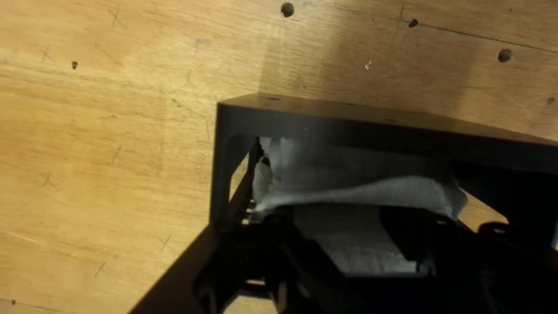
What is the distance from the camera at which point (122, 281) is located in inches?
11.38

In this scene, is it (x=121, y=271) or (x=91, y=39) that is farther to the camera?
(x=121, y=271)

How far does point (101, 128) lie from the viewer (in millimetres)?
257

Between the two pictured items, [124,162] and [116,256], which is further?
[116,256]

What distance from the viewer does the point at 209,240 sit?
10.9 centimetres

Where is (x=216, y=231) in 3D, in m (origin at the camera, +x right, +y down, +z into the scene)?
(-0.023, 0.026, 0.114)

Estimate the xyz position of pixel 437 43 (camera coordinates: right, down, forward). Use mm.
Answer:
(112, -82, 229)

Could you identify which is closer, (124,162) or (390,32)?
(390,32)

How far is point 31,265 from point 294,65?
0.293 m

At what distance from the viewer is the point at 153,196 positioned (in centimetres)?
26.8

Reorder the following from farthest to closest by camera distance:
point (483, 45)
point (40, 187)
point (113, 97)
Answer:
point (40, 187)
point (113, 97)
point (483, 45)

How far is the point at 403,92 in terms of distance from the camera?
238 millimetres

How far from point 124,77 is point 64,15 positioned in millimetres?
60

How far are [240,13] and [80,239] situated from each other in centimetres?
23.5

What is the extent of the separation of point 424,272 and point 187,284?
7.7cm

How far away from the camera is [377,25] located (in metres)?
0.229

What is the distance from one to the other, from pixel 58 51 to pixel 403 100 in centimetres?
26.4

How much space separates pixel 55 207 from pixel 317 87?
0.244 metres

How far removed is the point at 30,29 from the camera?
0.794 feet

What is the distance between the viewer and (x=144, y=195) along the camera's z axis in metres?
0.268

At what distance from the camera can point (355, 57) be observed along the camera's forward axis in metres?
0.234

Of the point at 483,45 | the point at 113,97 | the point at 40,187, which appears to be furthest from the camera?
the point at 40,187

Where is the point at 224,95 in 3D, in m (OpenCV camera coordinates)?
(-0.043, -0.049, 0.246)
